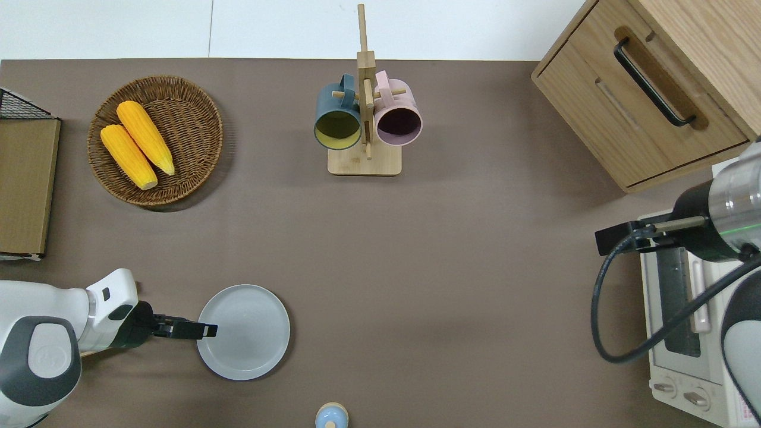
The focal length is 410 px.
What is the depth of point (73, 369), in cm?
50.8
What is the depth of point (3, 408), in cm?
45.6
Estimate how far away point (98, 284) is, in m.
0.611
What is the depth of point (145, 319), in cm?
64.7
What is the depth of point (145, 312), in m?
0.652
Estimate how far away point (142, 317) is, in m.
0.644
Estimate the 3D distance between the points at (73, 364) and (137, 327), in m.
0.127
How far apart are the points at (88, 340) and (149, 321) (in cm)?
8.7
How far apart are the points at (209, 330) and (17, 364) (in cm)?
28.9
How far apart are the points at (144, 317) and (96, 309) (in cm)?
7.5
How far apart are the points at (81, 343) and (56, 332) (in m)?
0.071
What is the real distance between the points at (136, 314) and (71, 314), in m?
0.092
